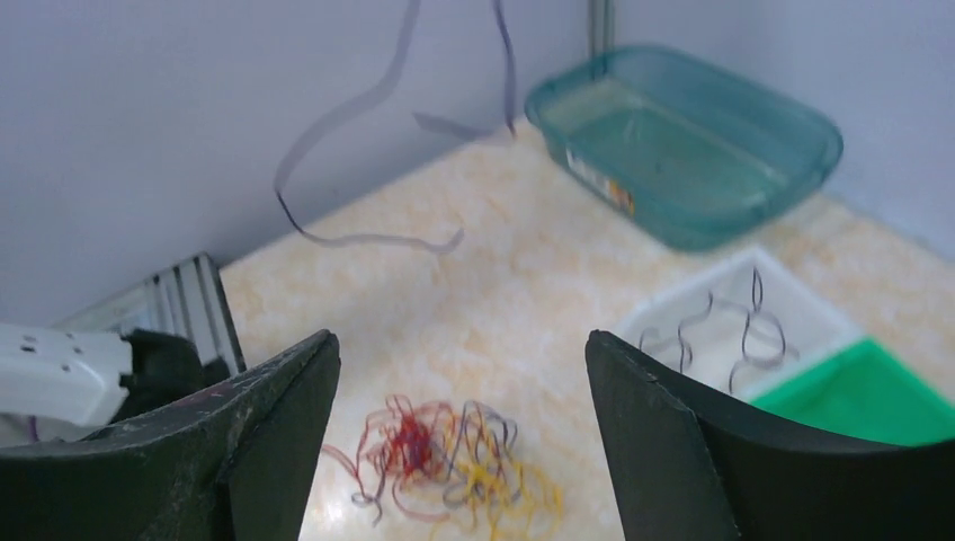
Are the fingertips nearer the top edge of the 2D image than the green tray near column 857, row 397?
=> Yes.
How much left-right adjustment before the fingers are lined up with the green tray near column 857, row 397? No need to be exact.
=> 0.33 metres to the right.
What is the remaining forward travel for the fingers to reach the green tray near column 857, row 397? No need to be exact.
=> 0.11 metres.
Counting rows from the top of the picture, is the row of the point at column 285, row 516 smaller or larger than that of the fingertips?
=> Larger.
